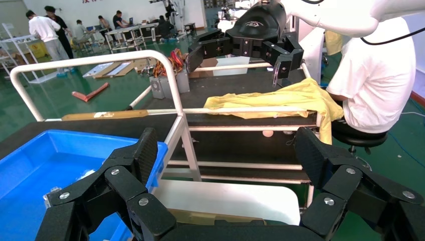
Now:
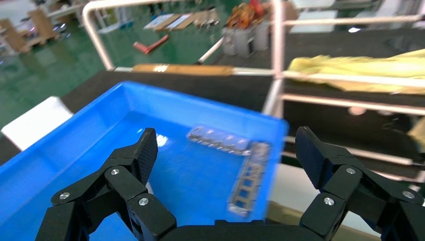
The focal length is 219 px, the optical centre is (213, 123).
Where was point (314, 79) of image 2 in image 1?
[221, 112]
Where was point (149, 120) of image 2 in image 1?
[72, 158]
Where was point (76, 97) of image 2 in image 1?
[3, 149]
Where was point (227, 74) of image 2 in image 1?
[143, 116]
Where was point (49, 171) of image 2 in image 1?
out of view
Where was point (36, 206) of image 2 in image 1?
out of view
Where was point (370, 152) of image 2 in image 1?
[277, 164]
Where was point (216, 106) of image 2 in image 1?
[120, 140]
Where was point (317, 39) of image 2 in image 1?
[229, 80]
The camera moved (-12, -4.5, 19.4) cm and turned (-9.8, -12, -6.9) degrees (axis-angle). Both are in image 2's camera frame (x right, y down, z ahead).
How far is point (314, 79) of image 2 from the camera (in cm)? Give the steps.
In image 1: (221, 112)
Lens distortion: small
Without the rotation = (221, 112) rotated by (9.8, 12, 6.9) degrees = (272, 77)
Disparity in x = 272 − 314 = -42 px
Pixels from centre = 272 − 213 = 59 px
Depth = (focal length × move right − pixels from centre × move ahead) ÷ disparity = (219 × (-12) − 59 × 19.4) ÷ (-42) = (-2628 − 1144.6) ÷ (-42) = -3772.6 ÷ (-42) = 89.8 cm
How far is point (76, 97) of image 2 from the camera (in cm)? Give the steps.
In image 1: (3, 149)
Lens distortion: small
Without the rotation = (3, 149) rotated by (9.8, 12, 6.9) degrees = (77, 91)
Disparity in y = 91 − 97 = -6 px, too small to triangulate
Depth by eye ≈ 63.8 cm
